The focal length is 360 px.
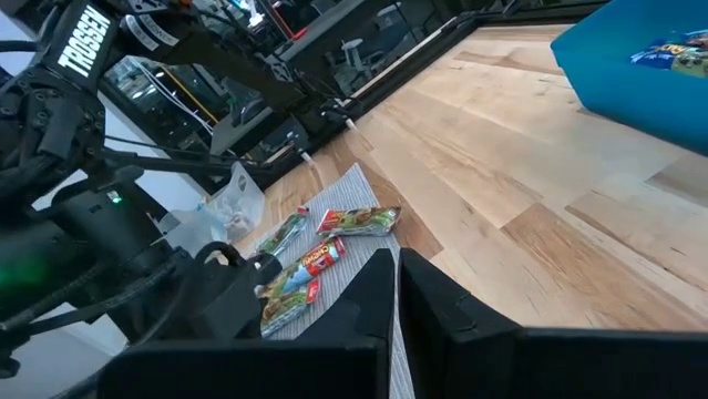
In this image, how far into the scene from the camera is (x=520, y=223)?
280 millimetres

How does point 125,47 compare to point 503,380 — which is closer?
point 503,380

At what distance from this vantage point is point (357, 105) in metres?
0.722

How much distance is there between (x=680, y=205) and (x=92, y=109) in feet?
1.354

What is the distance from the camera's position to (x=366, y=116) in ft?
2.323

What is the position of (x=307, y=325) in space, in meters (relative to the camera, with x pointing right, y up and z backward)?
(-0.044, -0.120, -0.343)

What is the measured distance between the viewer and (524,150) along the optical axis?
13.52 inches

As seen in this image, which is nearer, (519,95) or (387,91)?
(519,95)

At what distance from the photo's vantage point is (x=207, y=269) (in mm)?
256

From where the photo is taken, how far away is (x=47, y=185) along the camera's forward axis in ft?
0.772

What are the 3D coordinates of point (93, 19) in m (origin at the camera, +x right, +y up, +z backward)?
(-0.236, 0.163, -0.326)

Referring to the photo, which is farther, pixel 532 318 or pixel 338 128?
pixel 338 128

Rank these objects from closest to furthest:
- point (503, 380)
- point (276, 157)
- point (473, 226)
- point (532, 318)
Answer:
point (503, 380) → point (532, 318) → point (473, 226) → point (276, 157)

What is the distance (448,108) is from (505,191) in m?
0.234

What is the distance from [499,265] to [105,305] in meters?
0.269

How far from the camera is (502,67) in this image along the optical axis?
511 mm

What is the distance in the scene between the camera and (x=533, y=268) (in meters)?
0.243

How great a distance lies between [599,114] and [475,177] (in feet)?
0.393

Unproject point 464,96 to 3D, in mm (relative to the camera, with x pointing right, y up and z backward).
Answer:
(159, 147, -511)

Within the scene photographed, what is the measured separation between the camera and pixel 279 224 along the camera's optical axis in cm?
56.4

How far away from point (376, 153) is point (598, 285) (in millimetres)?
374

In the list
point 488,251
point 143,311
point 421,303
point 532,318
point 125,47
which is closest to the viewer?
point 421,303

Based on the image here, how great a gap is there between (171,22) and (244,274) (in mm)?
328
